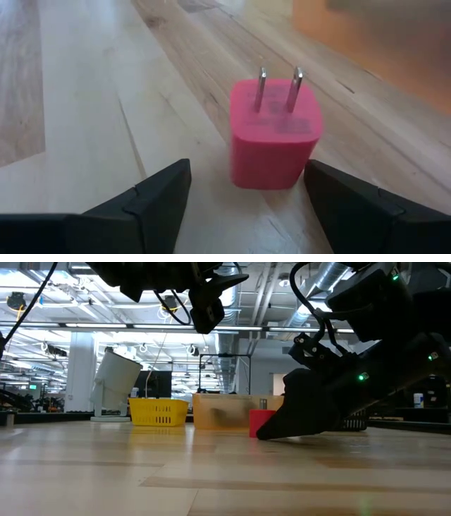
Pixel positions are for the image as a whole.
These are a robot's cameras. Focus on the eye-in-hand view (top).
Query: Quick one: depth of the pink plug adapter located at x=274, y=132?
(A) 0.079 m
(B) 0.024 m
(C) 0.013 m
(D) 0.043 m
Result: (A) 0.079 m
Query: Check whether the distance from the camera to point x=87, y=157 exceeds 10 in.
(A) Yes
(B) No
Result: (B) No
